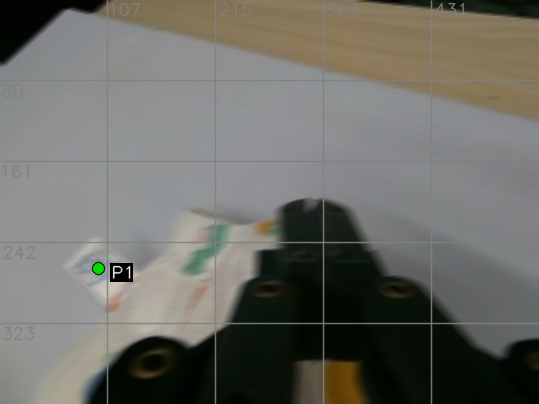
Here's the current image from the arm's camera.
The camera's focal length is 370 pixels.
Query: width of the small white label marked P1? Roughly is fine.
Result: Approximately 3 cm.
